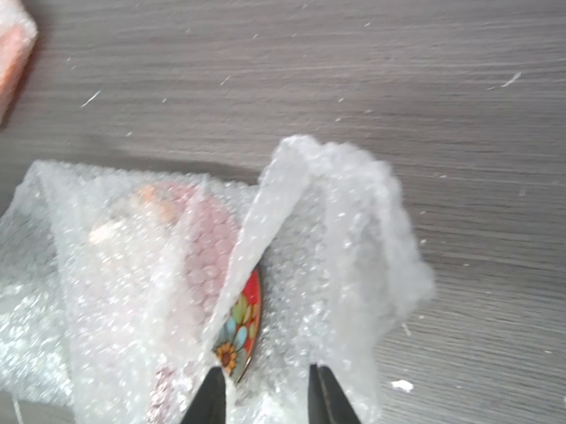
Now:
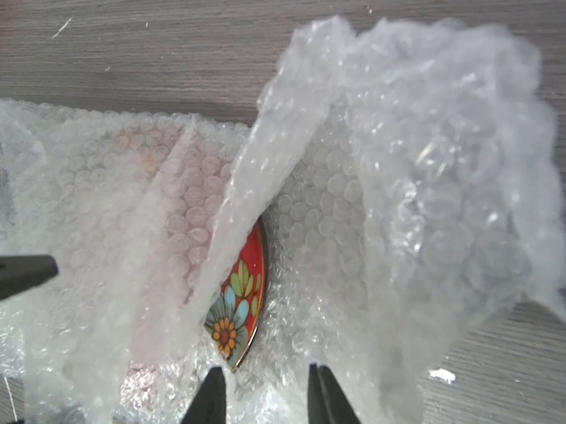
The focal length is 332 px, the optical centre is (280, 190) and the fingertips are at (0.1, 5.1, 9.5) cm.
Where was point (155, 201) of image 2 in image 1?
[176, 244]
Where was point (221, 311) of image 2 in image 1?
[223, 337]
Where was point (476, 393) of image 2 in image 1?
[429, 399]
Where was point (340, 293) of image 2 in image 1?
[322, 314]
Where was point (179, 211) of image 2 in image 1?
[195, 252]
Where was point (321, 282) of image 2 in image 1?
[307, 306]
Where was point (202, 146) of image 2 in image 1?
[212, 201]
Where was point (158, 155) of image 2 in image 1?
[175, 207]
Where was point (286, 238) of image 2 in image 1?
[279, 274]
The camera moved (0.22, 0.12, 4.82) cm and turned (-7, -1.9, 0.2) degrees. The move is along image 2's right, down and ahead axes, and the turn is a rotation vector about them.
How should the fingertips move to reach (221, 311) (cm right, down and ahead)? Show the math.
Same point in image 1: (223, 337)
Lens distortion: small, but non-square pixels can throw off triangulation
Estimated depth: about 15.2 cm
Right of the camera: about -2.7 cm
Down from the camera: about 5.2 cm
Offset = (right, down, depth) - fingertips = (-2.7, 5.2, 15.2) - (0.1, 5.1, 9.5) = (-2.8, 0.1, 5.7) cm
Would closing now pinch that exact spot? no
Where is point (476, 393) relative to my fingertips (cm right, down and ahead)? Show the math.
Same point in image 1: (429, 399)
Lens distortion: small
With the camera's turn undone = (429, 399) rotated by (7, 1.9, -0.2) degrees = (433, 348)
Shift in y = 348 - 393 = -45 px
Pixels from centre = 348 - 190 = 158 px
Depth = (focal length * move down - pixels from centre * move ahead) / shift = (332 * 0.12 - 158 * 4.82) / (-45) = (39.84 - 761.56) / (-45) = -721.72 / (-45) = 16.0 cm
Right of the camera: about 9.5 cm
Down from the camera: about 9.2 cm
Offset = (right, down, depth) - fingertips = (9.5, 9.2, 16.0) - (0.1, 5.1, 9.5) = (9.4, 4.1, 6.5) cm
Would closing now pinch that exact spot? no
